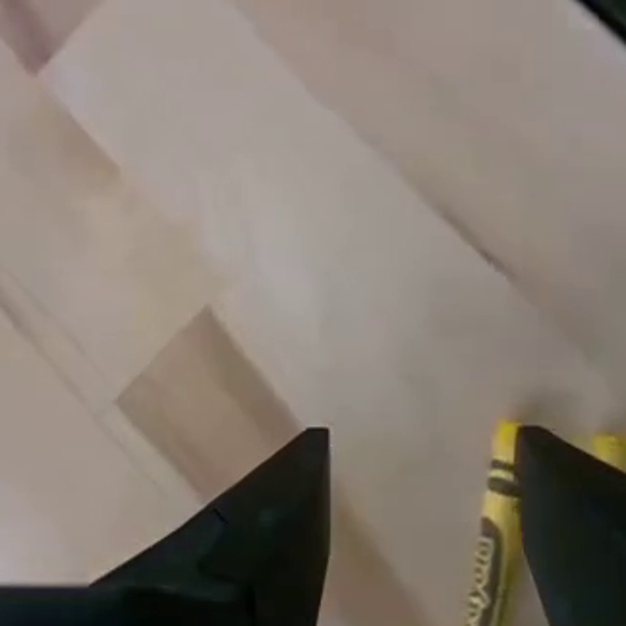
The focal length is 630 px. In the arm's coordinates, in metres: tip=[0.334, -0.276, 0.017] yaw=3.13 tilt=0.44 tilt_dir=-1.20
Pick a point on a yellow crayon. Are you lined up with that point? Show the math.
Yellow crayon: pixel (485, 576)
Where the gripper would land: (439, 447)
Error right in the image ~ 0.009 m
Error up in the image ~ -0.026 m
Image right, in the arm's axes = (cos(yaw), sin(yaw)) = (cos(3.13), sin(3.13)) = (-1.000, 0.012)
Image up, in the arm's axes = (-sin(yaw), cos(yaw)) = (-0.012, -1.000)
Move = error right * image right + error up * image up = 0.009 * (-1.000, 0.012) + (-0.026) * (-0.012, -1.000) = (-0.009, 0.026) m
Goal = tip + move = (0.334, -0.276) + (-0.009, 0.026) = (0.325, -0.250) m
Length of the move = sqrt((-0.009)**2 + 0.026**2) = 0.028 m
Lined up (within 0.02 m)? 0.028 >= 0.02, so no
